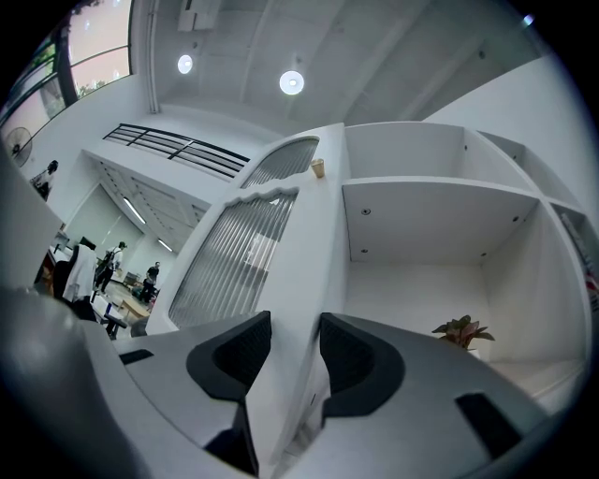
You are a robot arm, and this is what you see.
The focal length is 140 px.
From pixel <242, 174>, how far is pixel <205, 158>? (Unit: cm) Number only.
267.9
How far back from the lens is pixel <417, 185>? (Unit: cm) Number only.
15.1
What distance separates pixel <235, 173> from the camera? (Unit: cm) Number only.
221.1
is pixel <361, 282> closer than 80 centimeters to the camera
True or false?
True
